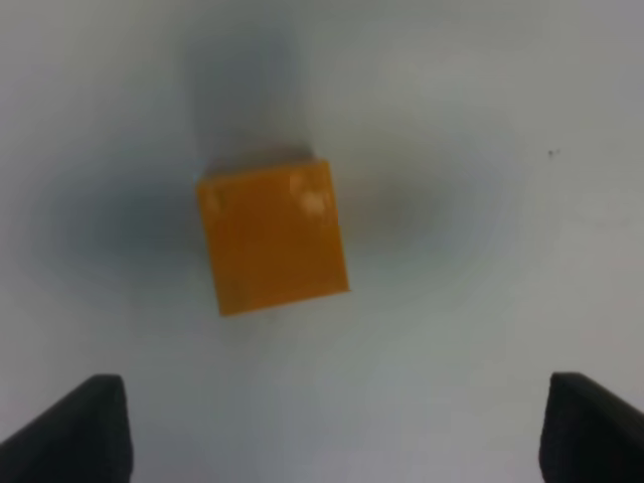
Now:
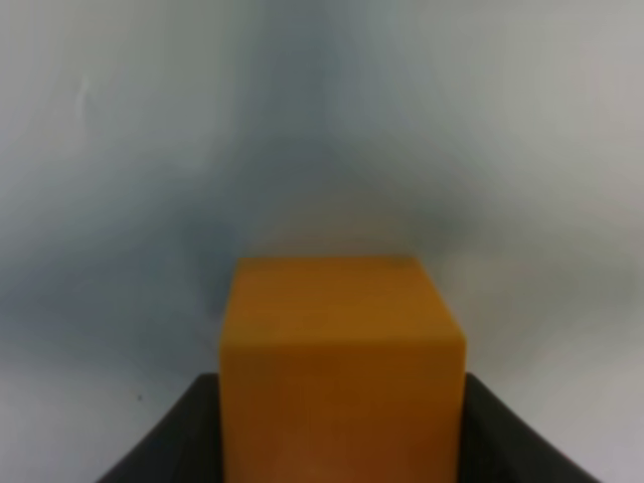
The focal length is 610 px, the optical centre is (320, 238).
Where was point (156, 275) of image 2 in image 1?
[151, 194]
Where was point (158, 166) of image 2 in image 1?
[142, 122]
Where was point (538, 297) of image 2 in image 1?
[395, 171]
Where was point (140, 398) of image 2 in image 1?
[153, 281]
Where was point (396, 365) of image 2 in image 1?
[290, 189]
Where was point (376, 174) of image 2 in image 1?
[277, 107]
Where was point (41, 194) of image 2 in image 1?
[74, 151]
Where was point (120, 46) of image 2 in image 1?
[110, 52]
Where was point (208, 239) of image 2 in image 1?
[180, 165]
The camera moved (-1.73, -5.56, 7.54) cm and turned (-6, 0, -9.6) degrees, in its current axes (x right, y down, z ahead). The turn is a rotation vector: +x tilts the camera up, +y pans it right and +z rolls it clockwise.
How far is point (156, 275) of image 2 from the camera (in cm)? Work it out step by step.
In image 1: (151, 194)
Lens distortion: small
Corrected for the turn = (151, 194) rotated by (6, 0, 9.6) degrees = (164, 101)
Parallax in y = 101 − 275 = -174 px
Pixels from centre = 101 − 238 = -137 px
Depth = (focal length × move down − pixels from centre × move ahead) / parallax = (610 × (-5.56) − (-137) × 7.54) / (-174) = (-3391.6 − (-1032.98)) / (-174) = -2358.62 / (-174) = 13.6 cm
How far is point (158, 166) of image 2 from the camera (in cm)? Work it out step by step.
In image 1: (142, 122)
Lens distortion: small
Corrected for the turn = (142, 122) rotated by (6, 0, 9.6) degrees = (165, 25)
Parallax in y = 25 − 166 = -141 px
Pixels from centre = 25 − 238 = -213 px
Depth = (focal length × move down − pixels from centre × move ahead) / parallax = (610 × (-5.56) − (-213) × 7.54) / (-141) = (-3391.6 − (-1606.02)) / (-141) = -1785.58 / (-141) = 12.7 cm
